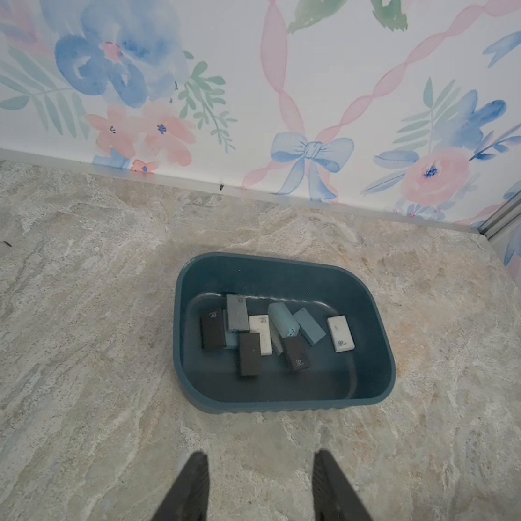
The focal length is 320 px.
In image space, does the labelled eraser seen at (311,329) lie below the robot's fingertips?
no
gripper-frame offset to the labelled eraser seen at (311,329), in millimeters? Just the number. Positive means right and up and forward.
+63, -148, +280
